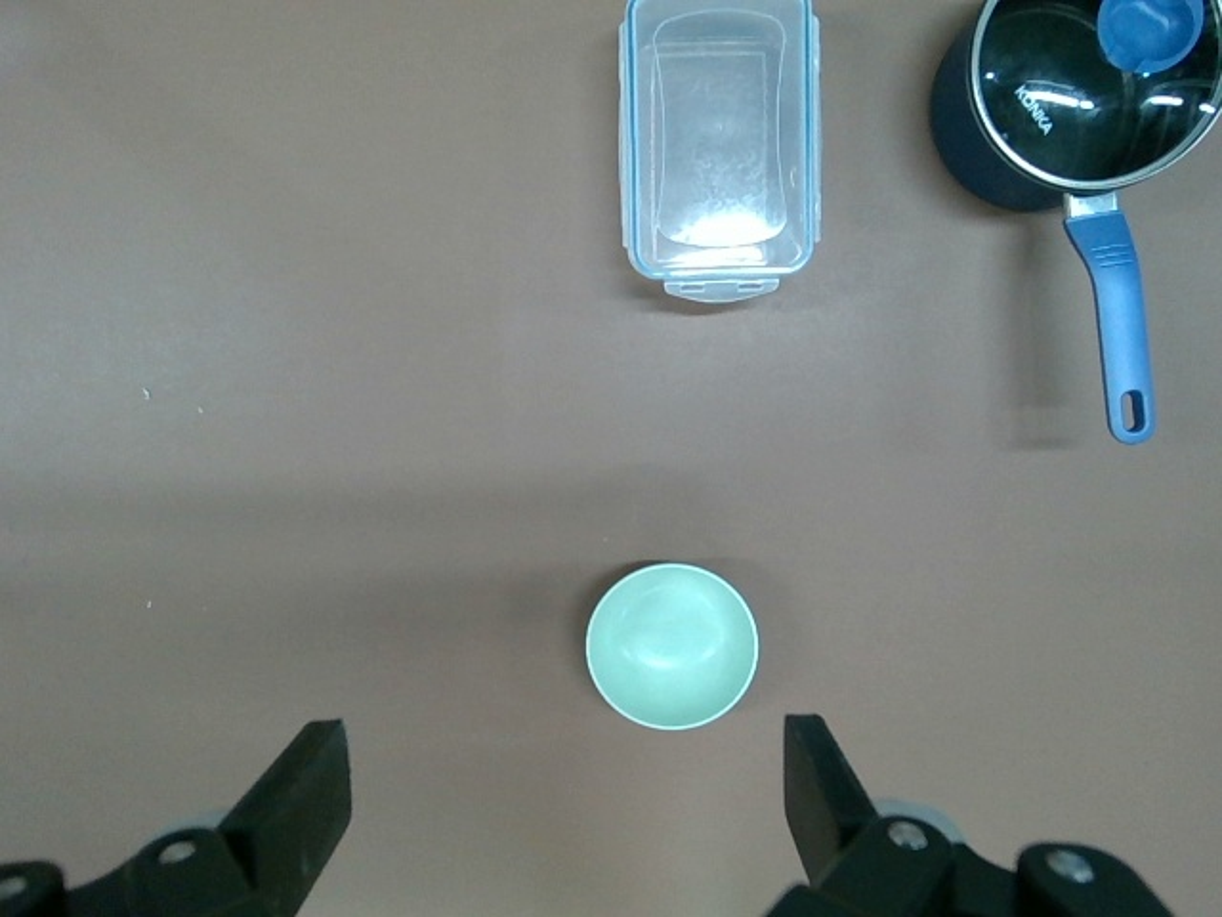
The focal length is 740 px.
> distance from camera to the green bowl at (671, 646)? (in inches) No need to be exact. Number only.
25
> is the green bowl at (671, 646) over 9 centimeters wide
yes
